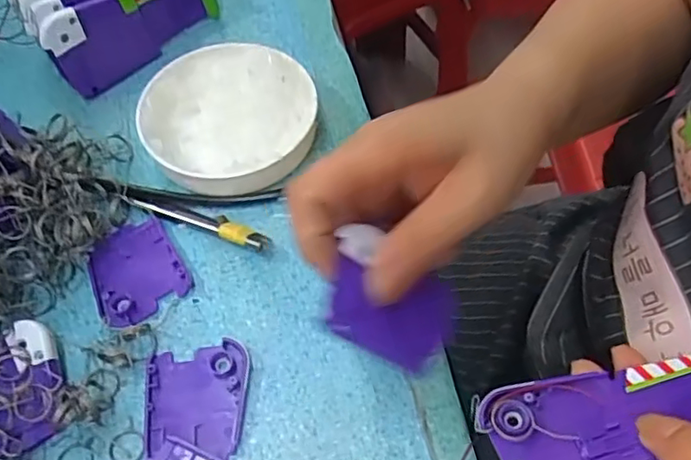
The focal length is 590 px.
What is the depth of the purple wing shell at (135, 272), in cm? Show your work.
Opposite edges: (97, 308), (183, 259)
Physical size ≈ 5.6 cm
Size in pixels = √((183 − 97)² + (308 − 259)²) = 99 px
Depth = focal length × physical size / size in pixels = 590 × 5.6 / 99 = 33.4 cm
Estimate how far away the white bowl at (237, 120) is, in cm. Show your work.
Opposite edges: (135, 119), (317, 119)
Physical size ≈ 11.2 cm
Size in pixels = 317 − 135 = 182 px
Depth = focal length × physical size / size in pixels = 590 × 11.2 / 182 = 36.3 cm
